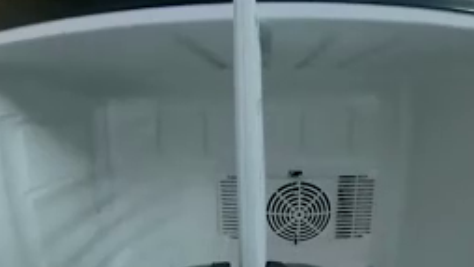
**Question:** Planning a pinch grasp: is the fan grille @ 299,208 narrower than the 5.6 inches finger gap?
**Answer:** Yep

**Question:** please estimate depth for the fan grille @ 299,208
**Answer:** It's 345 millimeters away.

